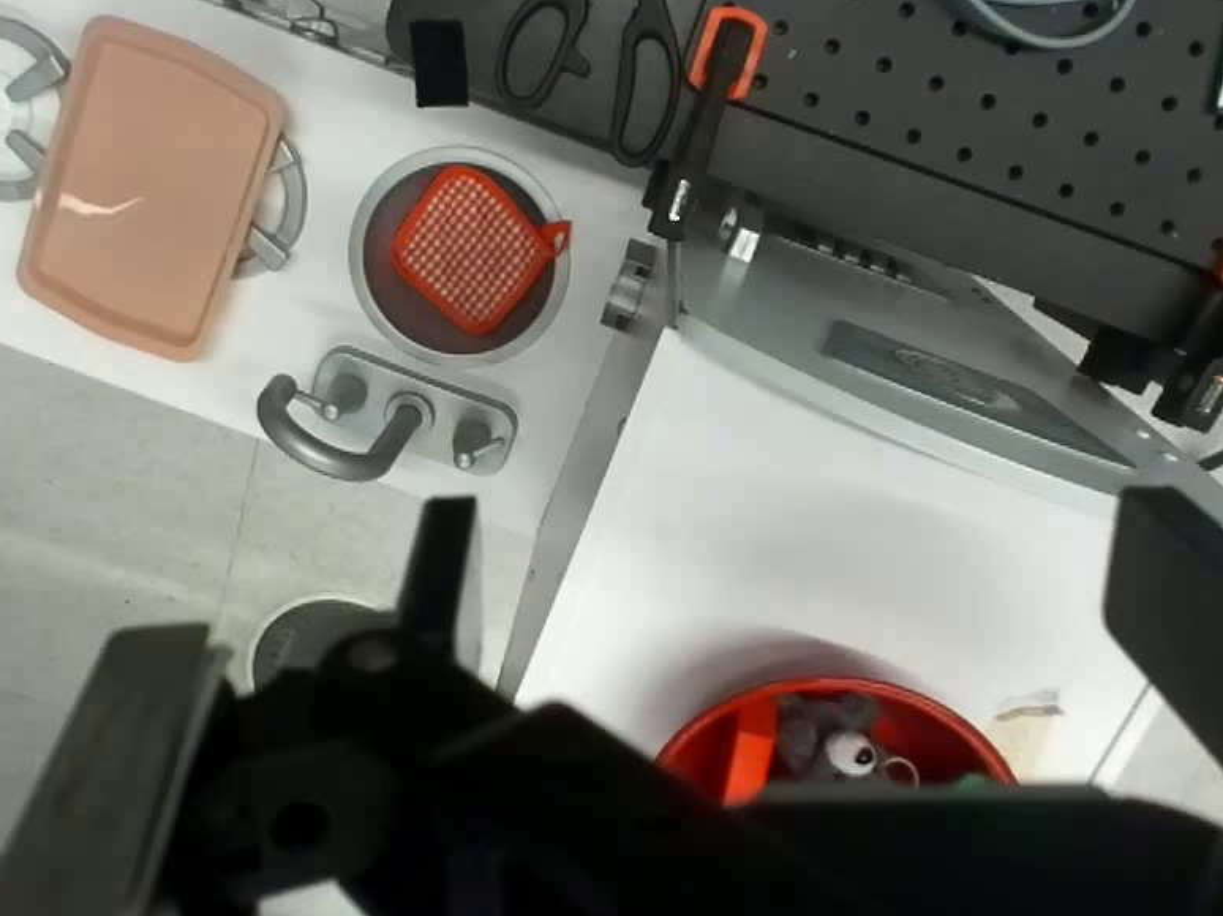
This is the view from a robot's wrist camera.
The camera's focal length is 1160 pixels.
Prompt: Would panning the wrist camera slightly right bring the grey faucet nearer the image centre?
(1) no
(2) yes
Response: (1)

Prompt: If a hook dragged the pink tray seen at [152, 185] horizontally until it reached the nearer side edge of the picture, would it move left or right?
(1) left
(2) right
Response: (1)

